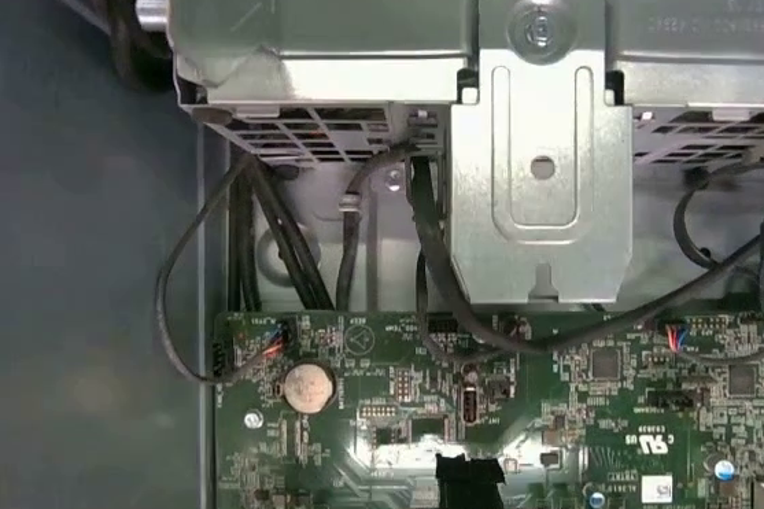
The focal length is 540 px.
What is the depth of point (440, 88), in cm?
14.7
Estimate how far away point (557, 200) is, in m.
0.14
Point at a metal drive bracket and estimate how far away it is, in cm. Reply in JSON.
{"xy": [542, 135], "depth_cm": 14.5}
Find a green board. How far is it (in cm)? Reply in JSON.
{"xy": [616, 420], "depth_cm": 22.9}
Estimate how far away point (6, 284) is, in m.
0.12
